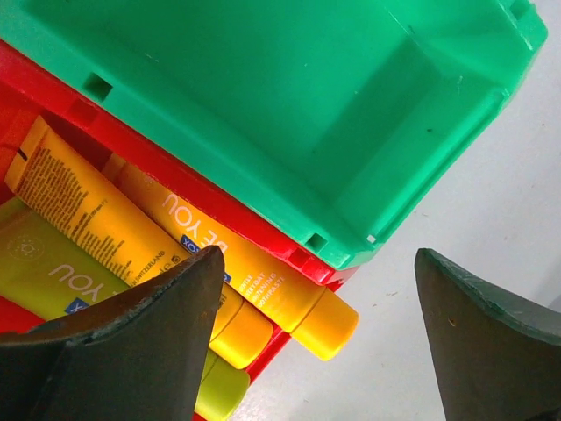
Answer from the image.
Q1. How much more must the gripper move forward for its fingers to be level with the green bin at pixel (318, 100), in cm? Answer in JSON.
A1. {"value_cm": 9.5}

